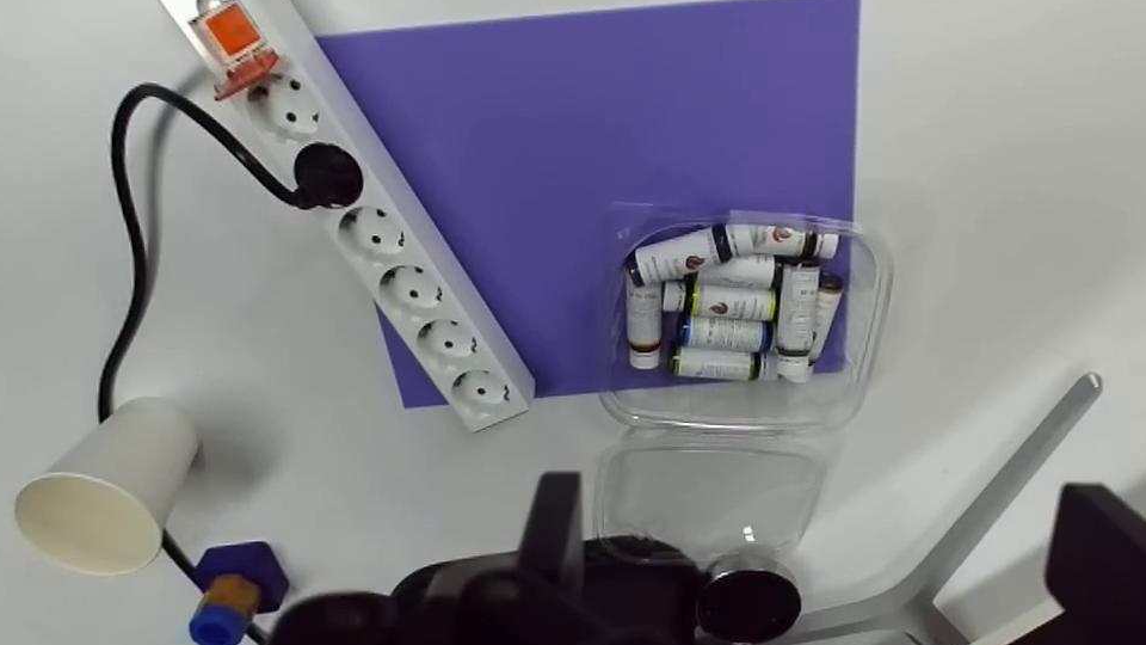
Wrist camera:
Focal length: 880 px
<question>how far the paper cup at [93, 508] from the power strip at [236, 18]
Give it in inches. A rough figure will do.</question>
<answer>It's about 13 inches.</answer>
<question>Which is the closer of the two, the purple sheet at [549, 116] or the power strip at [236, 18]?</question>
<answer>Going with the power strip.</answer>
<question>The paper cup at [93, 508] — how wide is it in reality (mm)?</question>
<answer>Approximately 83 millimeters.</answer>
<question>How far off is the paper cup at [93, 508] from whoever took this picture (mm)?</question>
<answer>It's about 586 millimeters away.</answer>
